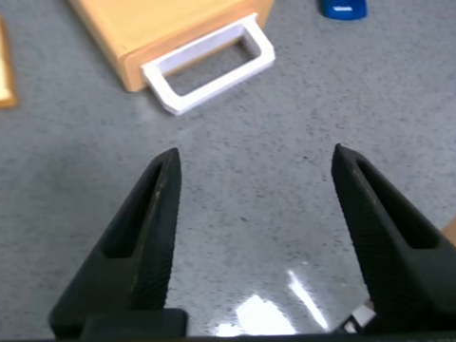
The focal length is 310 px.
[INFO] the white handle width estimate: 6.2 cm
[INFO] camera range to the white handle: 36.3 cm
